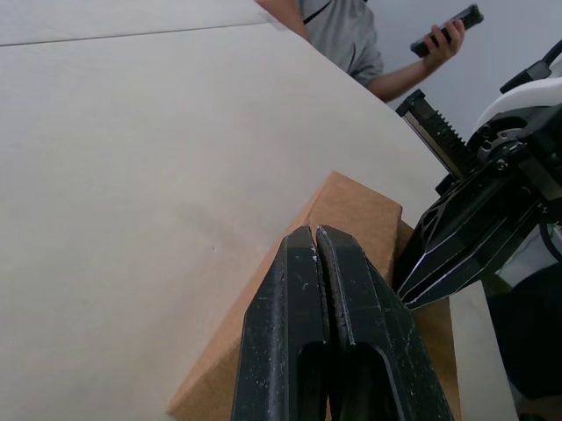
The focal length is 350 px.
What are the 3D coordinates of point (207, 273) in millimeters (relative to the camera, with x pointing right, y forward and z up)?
(-36, 168, -32)

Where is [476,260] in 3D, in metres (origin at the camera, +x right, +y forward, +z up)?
(0.066, 0.117, -0.018)

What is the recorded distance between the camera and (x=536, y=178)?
12.4 centimetres

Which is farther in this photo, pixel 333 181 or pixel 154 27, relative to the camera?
pixel 154 27

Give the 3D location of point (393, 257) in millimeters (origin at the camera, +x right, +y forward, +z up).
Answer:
(40, 124, -18)

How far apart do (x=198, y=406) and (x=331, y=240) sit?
7.3cm

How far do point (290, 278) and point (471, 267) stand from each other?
0.255 ft

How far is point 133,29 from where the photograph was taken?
0.289 metres

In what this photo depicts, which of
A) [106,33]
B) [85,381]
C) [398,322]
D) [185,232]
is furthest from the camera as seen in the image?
[106,33]

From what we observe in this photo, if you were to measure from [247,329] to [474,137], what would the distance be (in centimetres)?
14.4

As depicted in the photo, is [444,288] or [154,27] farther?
[154,27]

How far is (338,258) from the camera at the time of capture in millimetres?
73

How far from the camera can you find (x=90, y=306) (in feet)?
0.423

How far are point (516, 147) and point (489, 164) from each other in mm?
11

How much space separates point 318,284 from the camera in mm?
68

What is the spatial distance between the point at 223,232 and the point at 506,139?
0.140 meters

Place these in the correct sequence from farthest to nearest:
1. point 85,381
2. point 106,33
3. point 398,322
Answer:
1. point 106,33
2. point 85,381
3. point 398,322

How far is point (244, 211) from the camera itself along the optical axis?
0.700 ft

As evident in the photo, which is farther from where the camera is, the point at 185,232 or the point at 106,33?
the point at 106,33

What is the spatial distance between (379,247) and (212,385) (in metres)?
0.071

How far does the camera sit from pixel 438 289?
0.115m

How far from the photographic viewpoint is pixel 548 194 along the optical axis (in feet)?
0.409

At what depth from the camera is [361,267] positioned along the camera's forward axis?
0.071m
